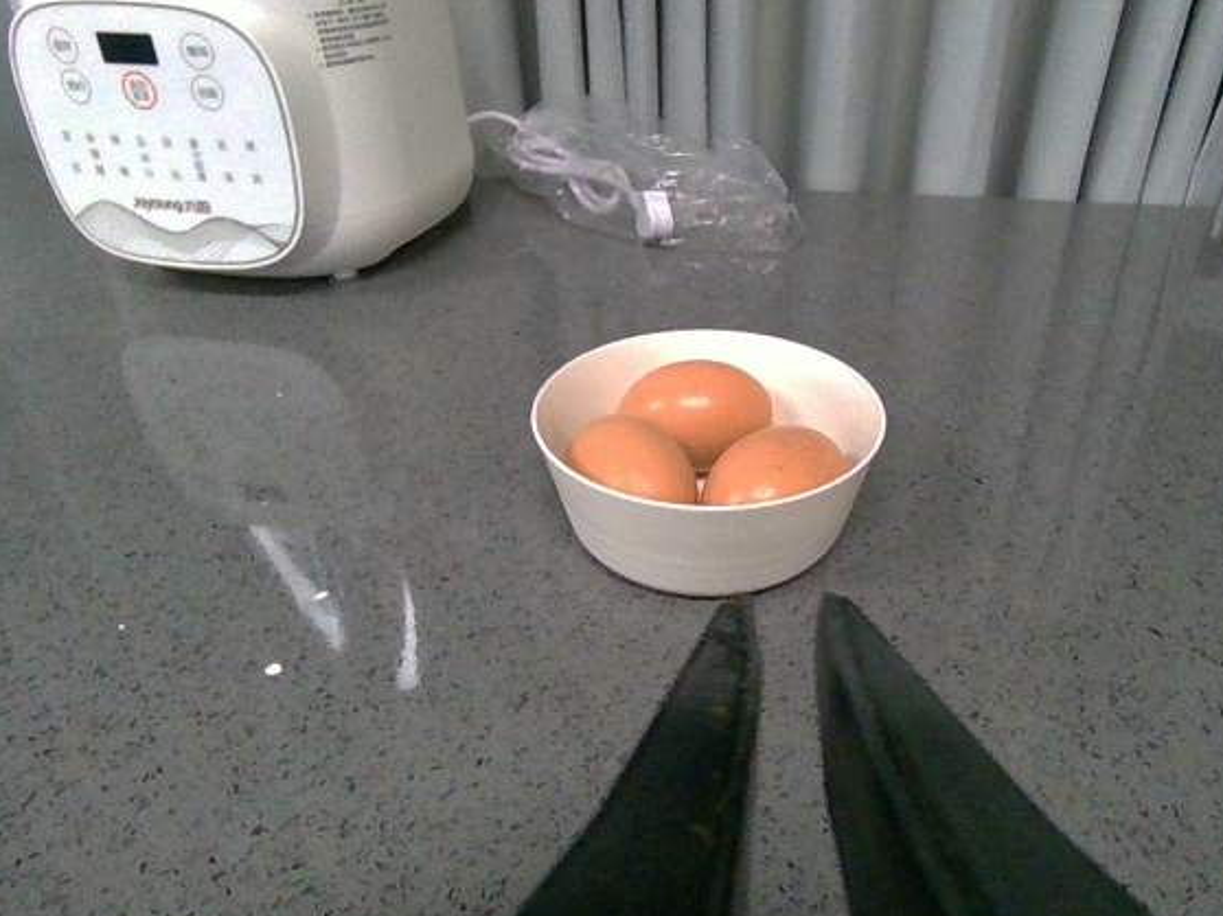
Measured end to end, the egg at (774, 463) is approximately 1.7 inches.
Seen from the camera, the white bowl at (698, 551) lies at a depth of 10.3 inches.
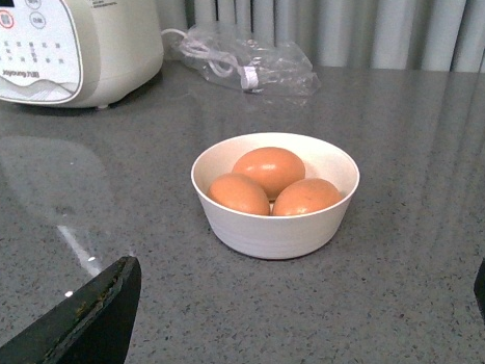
Seen from the camera, the egg at (306, 196) lies at a depth of 10.7 inches.
